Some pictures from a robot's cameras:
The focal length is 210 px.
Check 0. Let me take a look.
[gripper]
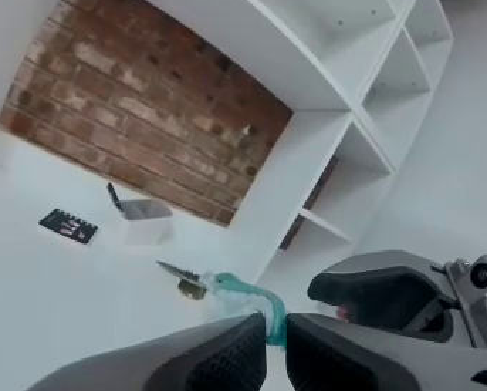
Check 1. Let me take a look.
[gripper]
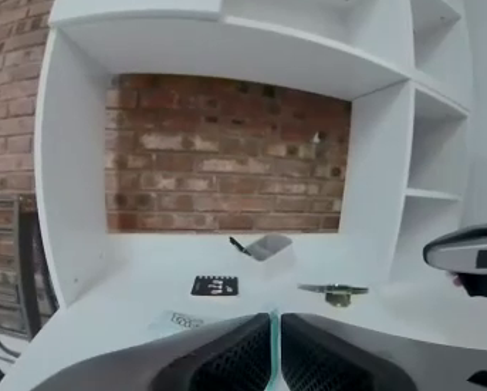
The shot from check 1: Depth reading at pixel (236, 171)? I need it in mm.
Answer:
658 millimetres or so.
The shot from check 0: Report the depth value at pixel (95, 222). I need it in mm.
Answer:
I'd say 436 millimetres.
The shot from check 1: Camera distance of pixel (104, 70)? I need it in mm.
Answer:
Roughly 463 millimetres.
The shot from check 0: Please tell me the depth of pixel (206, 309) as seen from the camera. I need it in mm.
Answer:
383 millimetres, roughly.
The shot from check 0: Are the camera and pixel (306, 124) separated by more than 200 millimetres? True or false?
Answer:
true
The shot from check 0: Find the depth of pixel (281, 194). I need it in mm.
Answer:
Around 518 millimetres.
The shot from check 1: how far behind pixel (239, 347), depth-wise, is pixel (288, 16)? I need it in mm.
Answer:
Roughly 462 millimetres.
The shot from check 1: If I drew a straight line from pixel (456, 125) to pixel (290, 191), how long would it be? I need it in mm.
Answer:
Estimated: 567 millimetres.
